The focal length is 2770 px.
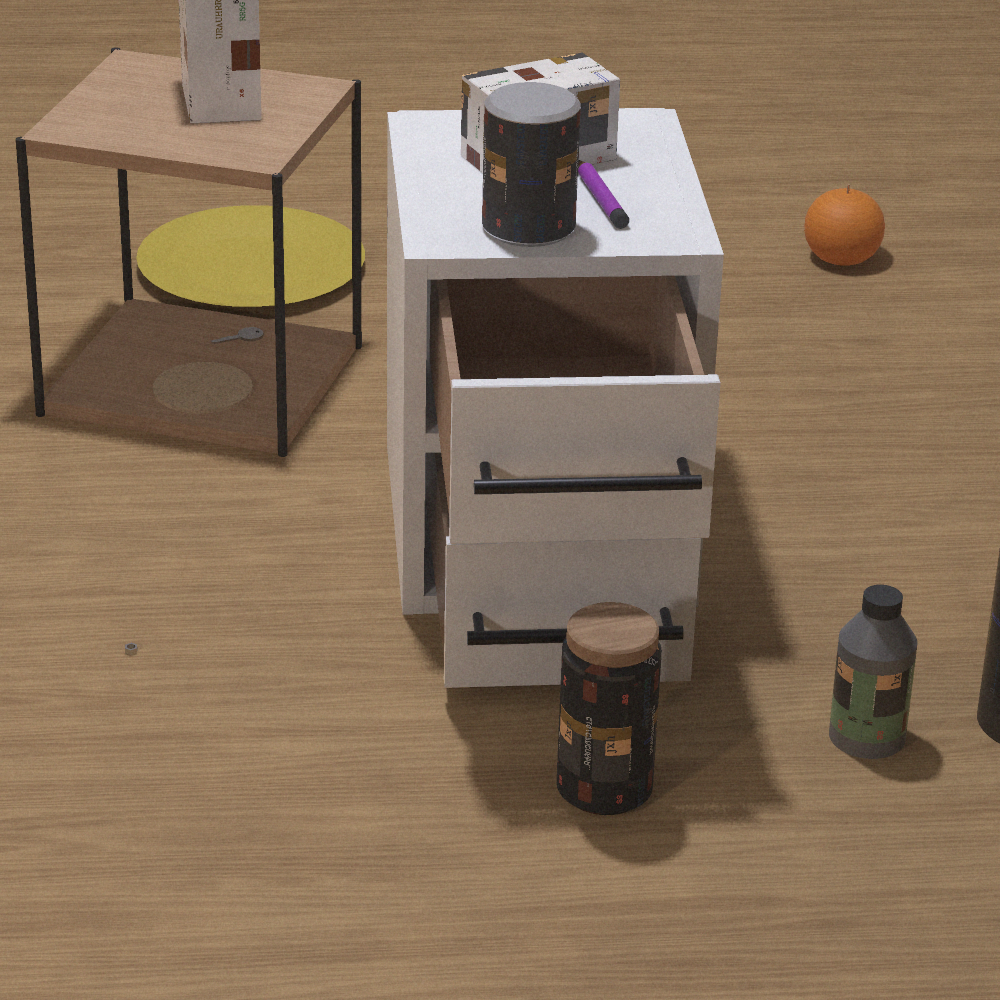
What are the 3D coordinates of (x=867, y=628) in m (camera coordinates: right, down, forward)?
(0.279, 0.098, 2.106)

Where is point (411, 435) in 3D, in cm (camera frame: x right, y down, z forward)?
(-7.1, -5.2, 221.7)

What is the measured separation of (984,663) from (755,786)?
8.39 inches

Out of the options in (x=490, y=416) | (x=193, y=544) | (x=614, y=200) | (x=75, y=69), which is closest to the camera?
(x=490, y=416)

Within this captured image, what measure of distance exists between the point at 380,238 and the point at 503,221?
77.4 cm

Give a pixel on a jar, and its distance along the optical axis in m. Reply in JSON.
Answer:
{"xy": [608, 708], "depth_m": 2.023}

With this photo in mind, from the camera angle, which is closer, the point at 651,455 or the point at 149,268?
the point at 651,455

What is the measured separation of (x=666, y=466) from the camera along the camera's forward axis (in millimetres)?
2055

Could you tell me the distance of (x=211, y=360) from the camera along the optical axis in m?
2.642

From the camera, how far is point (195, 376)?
2607 millimetres

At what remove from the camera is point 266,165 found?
2397mm

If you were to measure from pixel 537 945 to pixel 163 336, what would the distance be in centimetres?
93.7

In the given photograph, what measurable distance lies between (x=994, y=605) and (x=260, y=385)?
2.585 ft

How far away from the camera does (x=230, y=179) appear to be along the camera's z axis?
7.858 feet

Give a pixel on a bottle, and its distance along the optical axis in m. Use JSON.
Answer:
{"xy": [873, 678], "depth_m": 2.110}

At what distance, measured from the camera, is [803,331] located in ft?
9.036

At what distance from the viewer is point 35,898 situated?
1.983 meters

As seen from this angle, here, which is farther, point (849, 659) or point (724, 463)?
point (724, 463)

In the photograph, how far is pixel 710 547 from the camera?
7.895 ft
